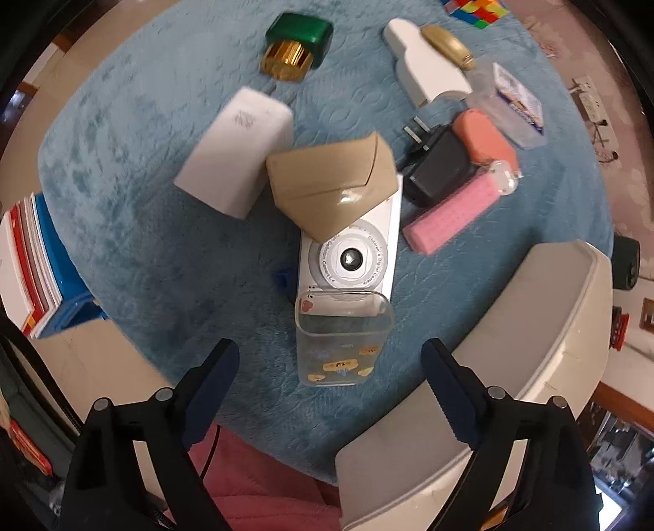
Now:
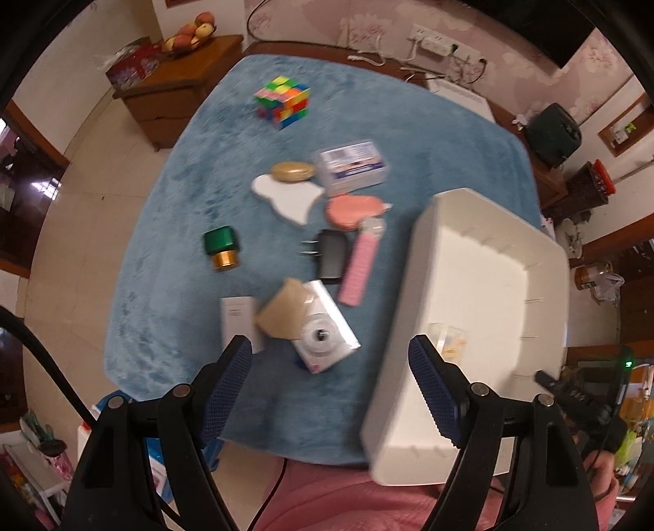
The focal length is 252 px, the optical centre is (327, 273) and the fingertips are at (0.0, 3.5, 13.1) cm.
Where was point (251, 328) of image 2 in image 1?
[253, 164]
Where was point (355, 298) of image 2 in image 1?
[435, 243]
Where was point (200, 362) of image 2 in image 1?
[139, 187]
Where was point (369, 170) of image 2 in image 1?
[529, 124]
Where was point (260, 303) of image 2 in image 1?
[293, 145]
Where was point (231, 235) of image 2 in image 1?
[325, 34]
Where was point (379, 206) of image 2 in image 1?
[514, 166]
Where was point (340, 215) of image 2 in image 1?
[473, 133]
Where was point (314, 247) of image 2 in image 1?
[422, 138]
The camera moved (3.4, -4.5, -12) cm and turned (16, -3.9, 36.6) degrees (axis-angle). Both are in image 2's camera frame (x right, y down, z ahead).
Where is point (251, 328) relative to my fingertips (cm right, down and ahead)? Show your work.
Same point in image 1: (253, 164)
Lens distortion: too large to triangulate
Estimated depth ≈ 22.3 cm
Right of the camera ≈ -7.1 cm
Down from the camera ≈ 5.1 cm
From the fingertips = (right, down, depth) − fingertips = (-7.1, 5.1, 22.3) − (0.0, 3.5, 13.1) = (-7.1, 1.6, 9.2) cm
Between the fingers? no
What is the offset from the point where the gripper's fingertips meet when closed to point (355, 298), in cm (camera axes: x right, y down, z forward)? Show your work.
Same point in image 1: (435, 243)
Lens distortion: small
Corrected for the turn = (435, 243) rotated by (-16, 3.9, -36.6) degrees = (433, 245)
Disparity in x = 433 − 355 = 78 px
Pixels from centre = 433 − 327 = 106 px
Depth = (focal length × move right − pixels from centre × move ahead) / disparity = (252 × 3.4 − 106 × (-12)) / 78 = (856.8 − (-1272)) / 78 = 2128.8 / 78 = 27.3 cm
Right of the camera = (x − centre x) × depth / focal length = (355 − 327) × 27.3 / 252 = 3.0 cm
Down from the camera = (y − centre y) × depth / focal length = (298 − 273) × 27.3 / 252 = 2.7 cm
From the fingertips = (right, down, depth) − fingertips = (3.0, 2.7, 27.3) − (0.0, 3.5, 13.1) = (3.0, -0.8, 14.2) cm
Between the fingers? no
